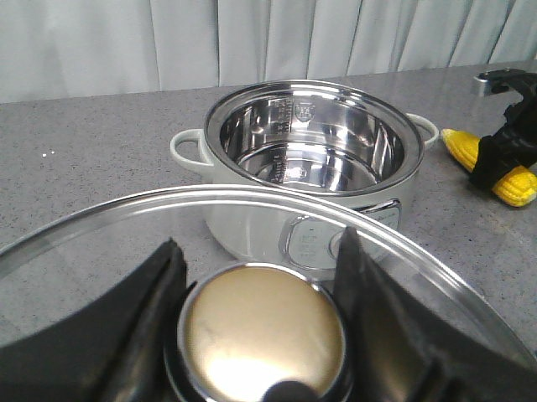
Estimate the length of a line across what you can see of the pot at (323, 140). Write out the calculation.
True size ≈ 22.4 cm
Edge pixels: (207, 117), (417, 169)
Size in pixels = √((417 - 207)² + (169 - 117)²) = 216 px
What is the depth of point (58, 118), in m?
0.68
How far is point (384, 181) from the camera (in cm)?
38.6
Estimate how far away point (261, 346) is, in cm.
9.0
